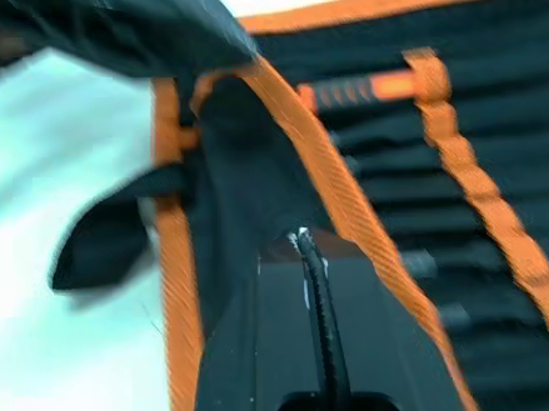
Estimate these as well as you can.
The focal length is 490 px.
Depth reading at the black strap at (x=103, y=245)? 13.5 centimeters
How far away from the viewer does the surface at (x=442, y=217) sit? 14.4 centimeters
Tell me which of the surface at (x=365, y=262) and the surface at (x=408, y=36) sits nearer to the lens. The surface at (x=365, y=262)
